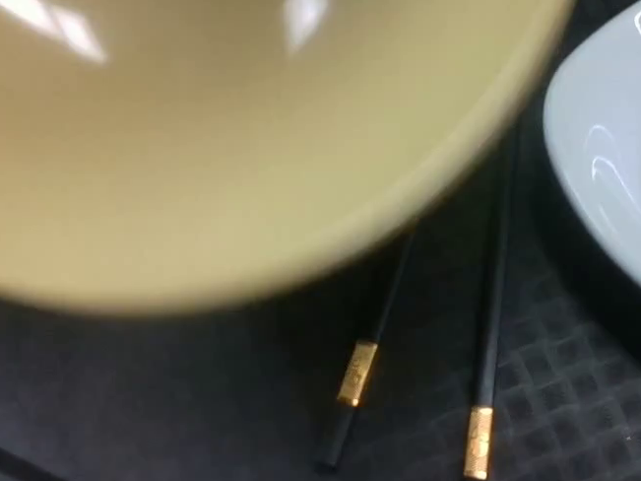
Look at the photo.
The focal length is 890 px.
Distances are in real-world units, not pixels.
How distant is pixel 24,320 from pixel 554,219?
Looks like 17.7 cm.

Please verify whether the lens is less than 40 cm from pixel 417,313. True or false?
true

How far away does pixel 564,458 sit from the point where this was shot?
Somewhere near 25.5 cm.

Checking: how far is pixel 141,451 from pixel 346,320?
Looks like 7.3 cm.

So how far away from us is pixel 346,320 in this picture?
28.7 cm from the camera.

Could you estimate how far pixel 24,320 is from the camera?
I'd say 30.8 cm.

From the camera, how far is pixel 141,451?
28.1 cm.

